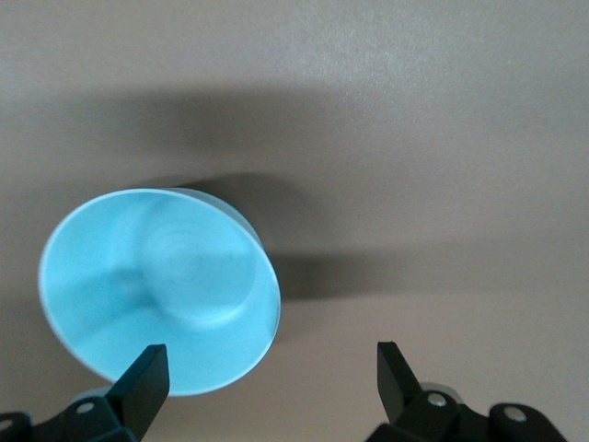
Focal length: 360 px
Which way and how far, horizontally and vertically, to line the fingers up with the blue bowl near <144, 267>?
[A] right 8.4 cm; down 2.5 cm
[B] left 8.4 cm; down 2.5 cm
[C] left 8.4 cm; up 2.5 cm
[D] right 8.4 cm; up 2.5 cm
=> C
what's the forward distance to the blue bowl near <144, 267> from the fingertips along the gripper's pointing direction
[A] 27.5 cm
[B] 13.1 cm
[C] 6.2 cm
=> C
